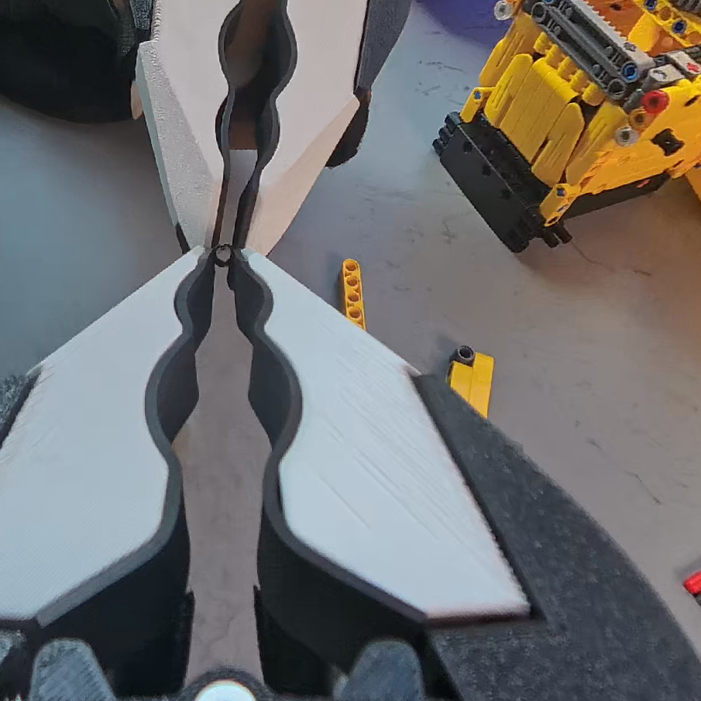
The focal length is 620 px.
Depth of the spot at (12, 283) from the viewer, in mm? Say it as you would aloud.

two hundred thirty-three millimetres

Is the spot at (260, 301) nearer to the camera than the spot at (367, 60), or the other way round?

the spot at (260, 301)

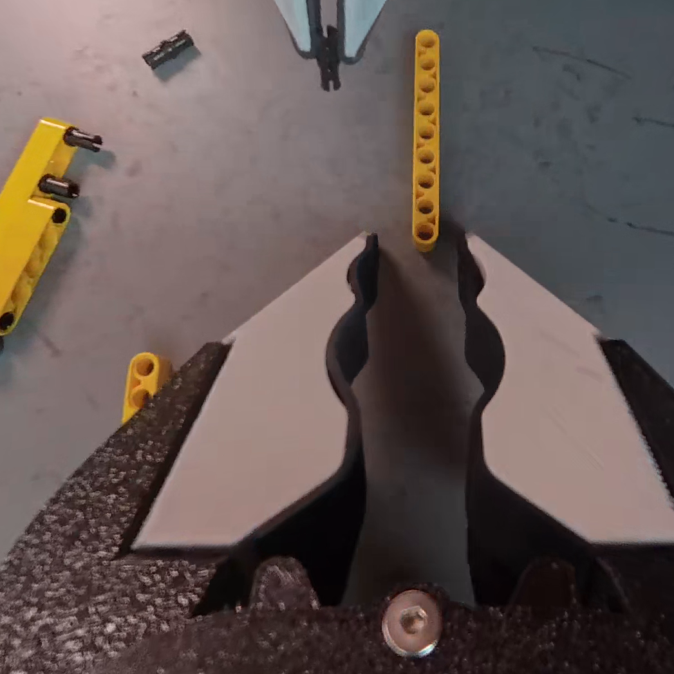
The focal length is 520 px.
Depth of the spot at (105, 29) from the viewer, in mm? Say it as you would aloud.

one hundred seventy-seven millimetres

